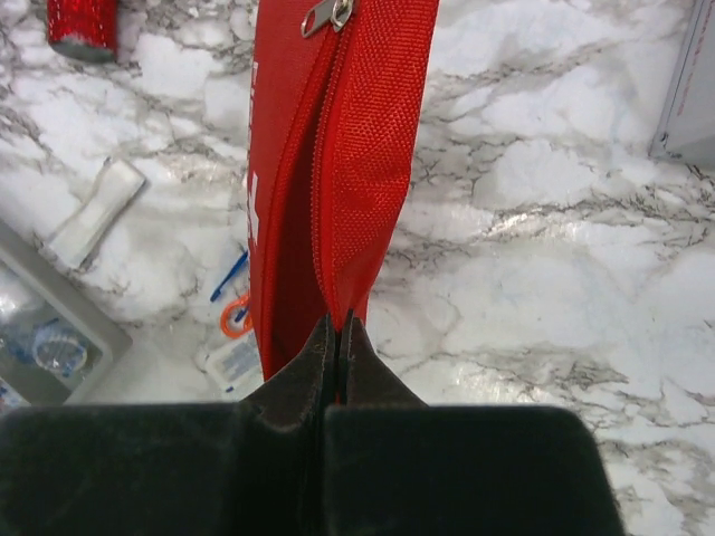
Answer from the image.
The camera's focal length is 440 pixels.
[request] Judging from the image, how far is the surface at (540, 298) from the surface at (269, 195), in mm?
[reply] Estimated: 223 millimetres.
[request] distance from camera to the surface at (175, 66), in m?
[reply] The depth is 0.306 metres.
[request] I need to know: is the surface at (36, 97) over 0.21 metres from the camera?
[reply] yes
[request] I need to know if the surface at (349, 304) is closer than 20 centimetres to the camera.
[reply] yes
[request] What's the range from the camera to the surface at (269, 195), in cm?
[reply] Estimated at 14.5 centimetres.
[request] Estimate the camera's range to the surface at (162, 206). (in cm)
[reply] Its depth is about 31.5 centimetres.
